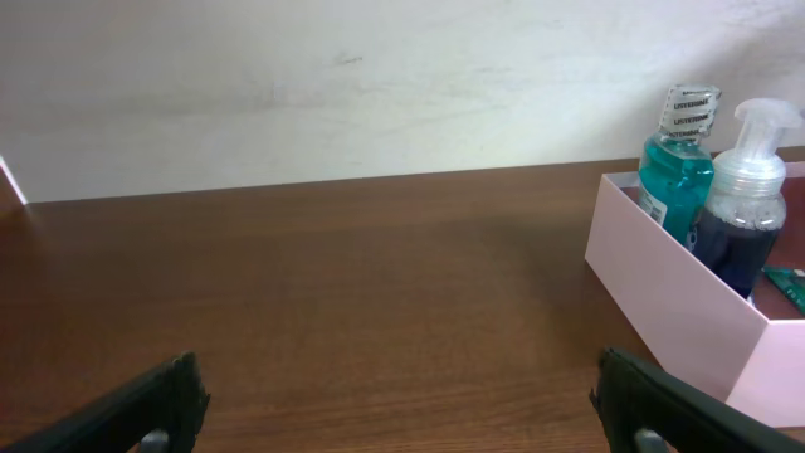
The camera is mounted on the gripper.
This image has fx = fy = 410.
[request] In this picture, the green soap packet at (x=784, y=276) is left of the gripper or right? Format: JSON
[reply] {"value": "right"}
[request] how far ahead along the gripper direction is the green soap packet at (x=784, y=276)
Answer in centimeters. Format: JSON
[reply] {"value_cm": 23.6}
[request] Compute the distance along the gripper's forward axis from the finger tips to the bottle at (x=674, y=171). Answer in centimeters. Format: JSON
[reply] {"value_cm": 21.2}
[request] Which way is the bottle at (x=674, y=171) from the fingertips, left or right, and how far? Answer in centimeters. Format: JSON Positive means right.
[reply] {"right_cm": 19.7}
